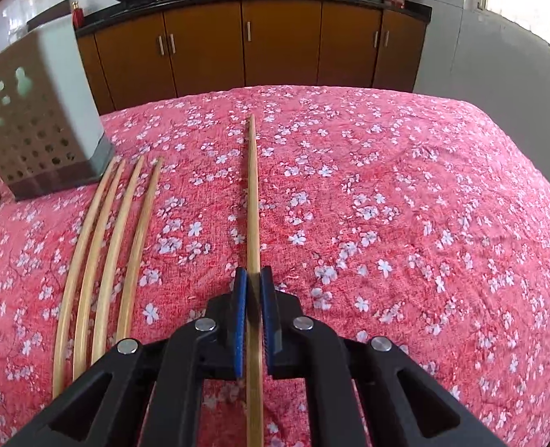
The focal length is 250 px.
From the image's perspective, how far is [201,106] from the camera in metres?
0.26

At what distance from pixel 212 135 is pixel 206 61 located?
1.17 metres

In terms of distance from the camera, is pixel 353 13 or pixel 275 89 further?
pixel 353 13

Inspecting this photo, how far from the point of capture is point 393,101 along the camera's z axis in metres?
0.30

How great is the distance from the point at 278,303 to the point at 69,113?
0.19m

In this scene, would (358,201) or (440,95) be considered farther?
(440,95)

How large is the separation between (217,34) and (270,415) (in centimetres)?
136.8

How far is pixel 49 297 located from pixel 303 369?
0.16m

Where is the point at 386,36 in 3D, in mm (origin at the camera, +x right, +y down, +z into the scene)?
(700, -1088, 1087)

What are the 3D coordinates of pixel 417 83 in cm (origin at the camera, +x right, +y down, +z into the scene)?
(102.4, -94.9, 135.3)

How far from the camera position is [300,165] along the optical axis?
0.641ft

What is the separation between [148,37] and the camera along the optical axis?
0.87m

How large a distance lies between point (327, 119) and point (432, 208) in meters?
0.14

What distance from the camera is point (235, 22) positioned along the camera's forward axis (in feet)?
3.07

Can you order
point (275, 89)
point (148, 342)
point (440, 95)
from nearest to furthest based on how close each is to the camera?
point (148, 342) < point (275, 89) < point (440, 95)

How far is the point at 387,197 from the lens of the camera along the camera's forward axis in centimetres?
17.7

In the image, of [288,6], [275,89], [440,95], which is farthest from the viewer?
[440,95]

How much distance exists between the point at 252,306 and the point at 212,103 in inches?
9.20

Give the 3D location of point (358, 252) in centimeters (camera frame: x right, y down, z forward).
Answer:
(5.0, 1.7, 14.4)

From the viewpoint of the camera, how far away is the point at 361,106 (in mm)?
276

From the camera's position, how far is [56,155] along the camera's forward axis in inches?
5.72

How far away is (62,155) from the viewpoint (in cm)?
14.8
